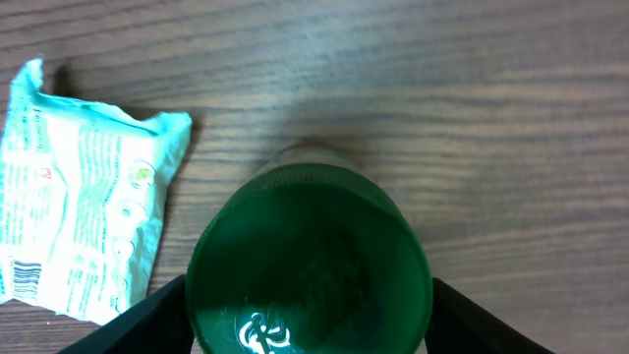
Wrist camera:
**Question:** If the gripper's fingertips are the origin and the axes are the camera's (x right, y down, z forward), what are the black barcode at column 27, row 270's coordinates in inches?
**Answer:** -5.4, 0.5, 2.3

